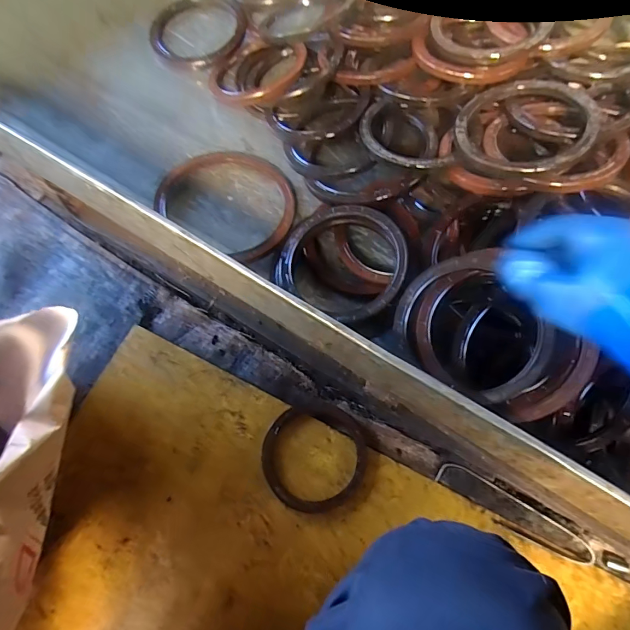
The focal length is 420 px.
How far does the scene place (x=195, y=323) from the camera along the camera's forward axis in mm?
661

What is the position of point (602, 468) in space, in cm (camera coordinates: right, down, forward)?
(29.3, 15.6, 42.8)

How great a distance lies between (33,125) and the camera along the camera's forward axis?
570 millimetres

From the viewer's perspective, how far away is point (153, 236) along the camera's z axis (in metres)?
0.51

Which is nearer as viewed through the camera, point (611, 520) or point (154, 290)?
point (611, 520)

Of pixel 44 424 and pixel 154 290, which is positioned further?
pixel 154 290

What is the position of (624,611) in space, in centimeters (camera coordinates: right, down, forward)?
(39.4, 37.7, 53.5)

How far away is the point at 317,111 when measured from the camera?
64.6cm

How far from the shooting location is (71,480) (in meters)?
0.57

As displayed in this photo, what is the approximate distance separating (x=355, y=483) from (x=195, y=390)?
263 mm

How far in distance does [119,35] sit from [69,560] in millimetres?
784

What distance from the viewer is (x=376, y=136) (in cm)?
56.5

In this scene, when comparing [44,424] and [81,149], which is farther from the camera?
[81,149]

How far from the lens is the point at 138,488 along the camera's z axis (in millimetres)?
574

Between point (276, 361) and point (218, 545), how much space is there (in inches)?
10.18

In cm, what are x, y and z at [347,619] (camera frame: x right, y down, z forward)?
(1.7, 16.1, 22.1)

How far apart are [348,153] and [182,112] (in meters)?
0.26

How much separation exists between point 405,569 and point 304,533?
375 mm

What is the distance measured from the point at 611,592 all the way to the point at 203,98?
2.919 ft

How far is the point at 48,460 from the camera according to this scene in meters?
0.46

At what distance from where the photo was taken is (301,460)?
58.7 cm
